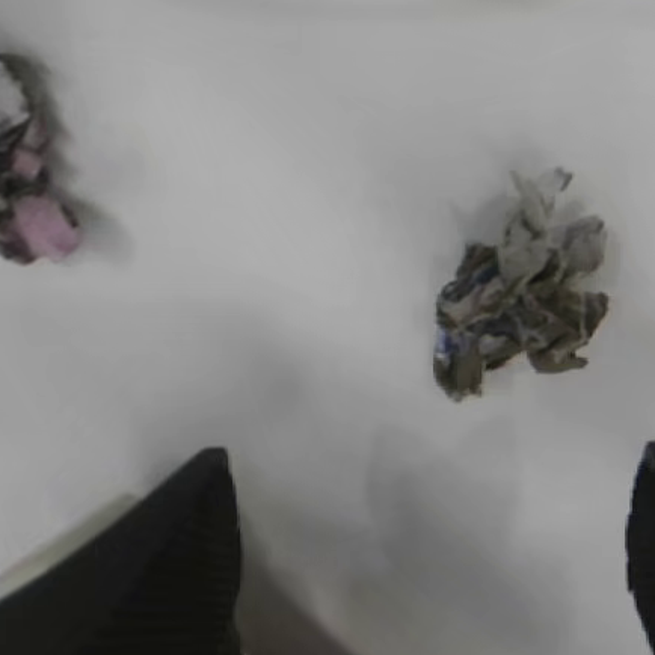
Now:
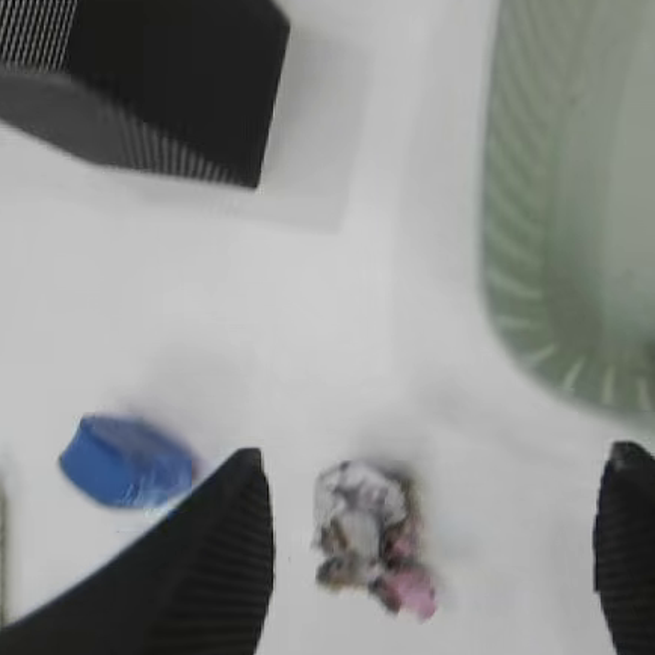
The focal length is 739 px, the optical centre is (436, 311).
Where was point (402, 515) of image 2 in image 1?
[21, 118]
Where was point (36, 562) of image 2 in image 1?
out of view
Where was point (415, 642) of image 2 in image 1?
[83, 307]
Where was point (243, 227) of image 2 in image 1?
out of view
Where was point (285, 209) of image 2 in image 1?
out of view
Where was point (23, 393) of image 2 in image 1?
out of view
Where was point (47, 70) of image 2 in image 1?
out of view
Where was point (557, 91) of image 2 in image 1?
out of view
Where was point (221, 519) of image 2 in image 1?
on the gripper
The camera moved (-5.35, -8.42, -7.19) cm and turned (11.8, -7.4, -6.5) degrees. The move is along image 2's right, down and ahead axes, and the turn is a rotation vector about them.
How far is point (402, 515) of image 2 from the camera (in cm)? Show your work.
Match in image 1: (21, 118)
Lens distortion: small
Corrected for the turn = (21, 118) rotated by (-11.8, 7.4, 6.5) degrees = (164, 245)
Shift in y = 245 - 515 = -270 px
Pixels from centre = 245 - 311 = -66 px
Depth = (focal length * move down - pixels from centre * move ahead) / shift = (739 * (-8.42) - (-66) * (-7.19)) / (-270) = (-6222.38 - 474.54) / (-270) = -6696.92 / (-270) = 24.8 cm
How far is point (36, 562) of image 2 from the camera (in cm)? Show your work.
Match in image 1: out of view, so can't triangulate
Depth: about 27.5 cm
